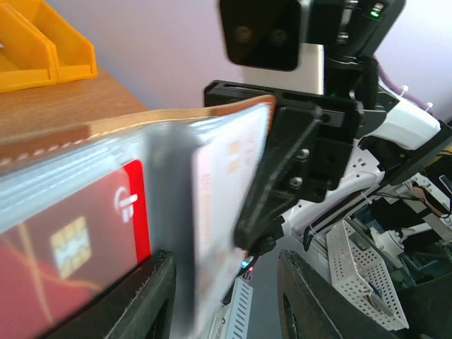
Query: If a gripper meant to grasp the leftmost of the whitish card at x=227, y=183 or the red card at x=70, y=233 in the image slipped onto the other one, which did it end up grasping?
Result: The whitish card
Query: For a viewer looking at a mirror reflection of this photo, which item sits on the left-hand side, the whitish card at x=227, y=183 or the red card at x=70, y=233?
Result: The whitish card
